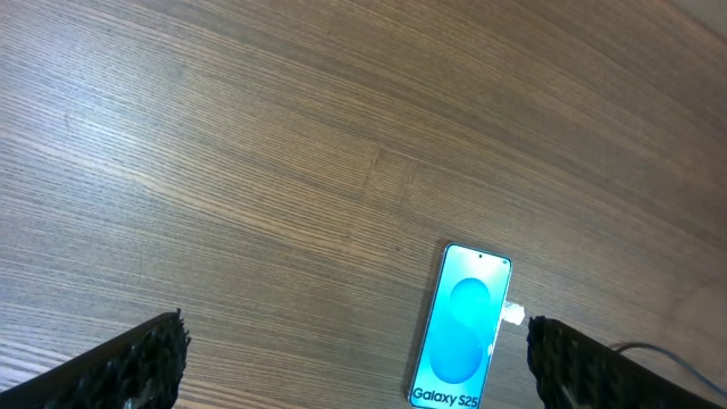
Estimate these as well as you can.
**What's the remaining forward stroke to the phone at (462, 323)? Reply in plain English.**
Counting only the direction the gripper points, the phone at (462, 323) is ahead of the jaw tips by 178 mm.

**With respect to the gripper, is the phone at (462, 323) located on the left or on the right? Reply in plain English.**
In this image, the phone at (462, 323) sits on the gripper's right.

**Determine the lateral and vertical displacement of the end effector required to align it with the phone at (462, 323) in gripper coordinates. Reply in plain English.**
The alignment correction needed for the phone at (462, 323) in the end effector's frame is 88 mm to the right and 166 mm down.

